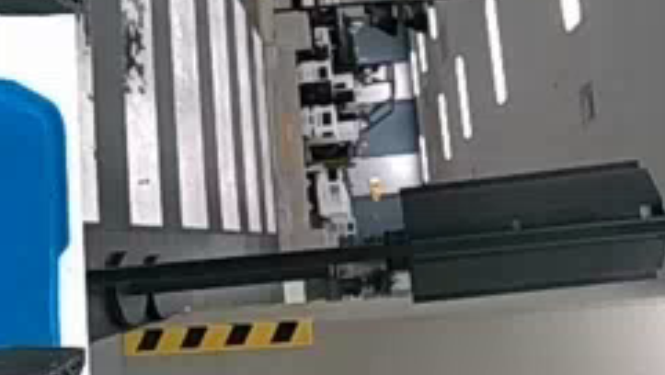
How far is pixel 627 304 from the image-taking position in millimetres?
2348

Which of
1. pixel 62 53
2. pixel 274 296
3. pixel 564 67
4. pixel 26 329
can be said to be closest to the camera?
pixel 26 329

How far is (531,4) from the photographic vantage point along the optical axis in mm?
5423

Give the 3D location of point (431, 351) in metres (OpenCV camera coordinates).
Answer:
(0.384, 0.642, 2.378)

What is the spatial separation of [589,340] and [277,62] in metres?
5.28

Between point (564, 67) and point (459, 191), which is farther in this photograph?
point (564, 67)

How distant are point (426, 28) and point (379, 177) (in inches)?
70.69

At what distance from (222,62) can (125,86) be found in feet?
6.59

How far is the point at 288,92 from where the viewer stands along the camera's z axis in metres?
6.97

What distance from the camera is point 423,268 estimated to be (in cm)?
174.0

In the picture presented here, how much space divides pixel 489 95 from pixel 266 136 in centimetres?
247.4

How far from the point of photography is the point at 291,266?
1698 mm

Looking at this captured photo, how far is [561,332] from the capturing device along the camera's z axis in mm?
2345

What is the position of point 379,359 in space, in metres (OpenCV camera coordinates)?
(0.180, 0.681, 2.390)

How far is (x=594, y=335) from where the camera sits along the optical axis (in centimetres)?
233.3

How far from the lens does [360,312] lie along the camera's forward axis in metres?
2.55

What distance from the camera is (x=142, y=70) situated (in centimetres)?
294.3

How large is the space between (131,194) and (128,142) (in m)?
0.24

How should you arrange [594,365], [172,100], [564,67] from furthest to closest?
[564,67] > [172,100] > [594,365]

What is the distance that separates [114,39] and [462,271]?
1861mm

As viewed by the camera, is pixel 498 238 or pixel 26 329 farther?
pixel 498 238

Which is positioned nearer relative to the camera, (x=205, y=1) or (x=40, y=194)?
(x=40, y=194)

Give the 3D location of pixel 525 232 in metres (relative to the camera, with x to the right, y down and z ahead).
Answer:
(0.524, 0.124, 1.668)
